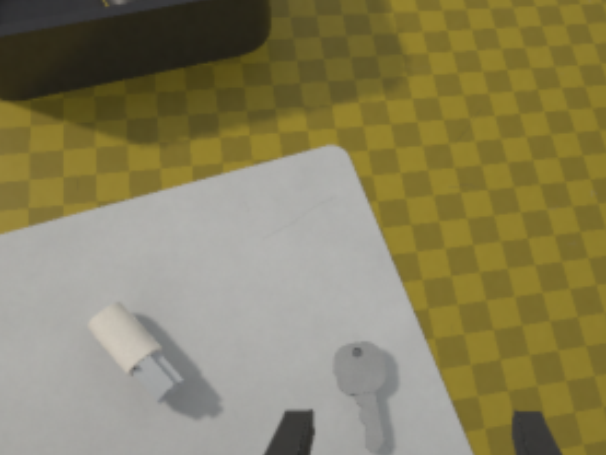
(1) What is the depth value of the key at [362, 386] (cm)? A rough figure will do.
Solution: 26 centimeters
(2) Can you tell how far the plug at [134, 351] is from the camera (cm)? A rough figure will do.
Solution: 26 centimeters
(3) Tell me the distance from the viewpoint to the spot at pixel [18, 257]. Answer in cm. A rough figure will do.
Solution: 28 centimeters
(4) The spot at pixel [287, 403] is it farther from camera than the spot at pixel [64, 125]?
Solution: nope
(5) Along the viewing direction, how far away is the spot at pixel [355, 224] (cm)? A rough figure will do.
Solution: 29 centimeters
